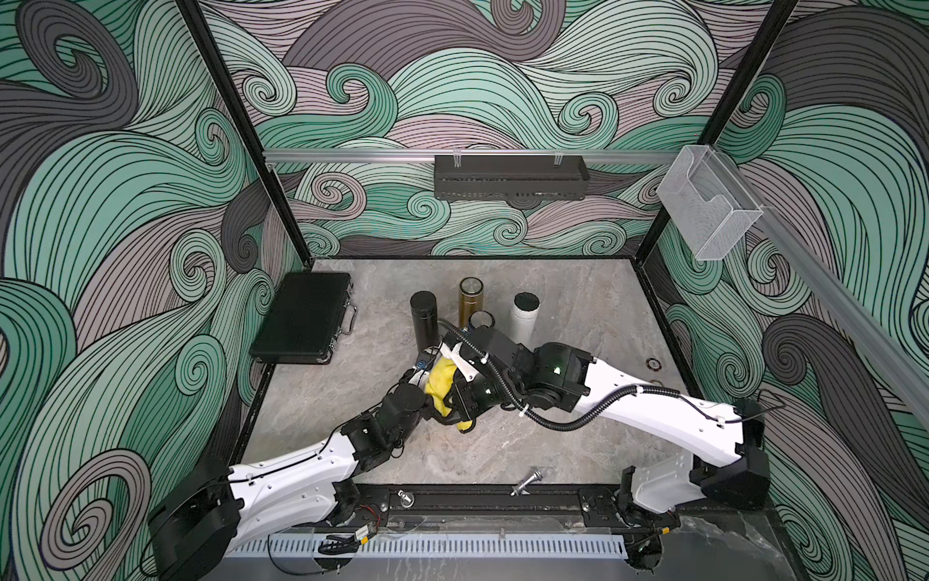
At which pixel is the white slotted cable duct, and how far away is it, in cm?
(265, 546), 70.5 cm
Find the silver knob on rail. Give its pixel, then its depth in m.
(407, 500), 0.725 m
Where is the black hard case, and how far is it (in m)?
(308, 310), 1.023 m
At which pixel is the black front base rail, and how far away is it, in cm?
(430, 502), 76.1 cm
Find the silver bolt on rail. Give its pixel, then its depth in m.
(522, 488), 0.767 m
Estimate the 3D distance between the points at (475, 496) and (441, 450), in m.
0.121
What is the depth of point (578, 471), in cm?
80.2
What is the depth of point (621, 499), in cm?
66.4
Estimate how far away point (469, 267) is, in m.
1.221
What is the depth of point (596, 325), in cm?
105.8
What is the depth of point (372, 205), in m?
1.116
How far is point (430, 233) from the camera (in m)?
1.202
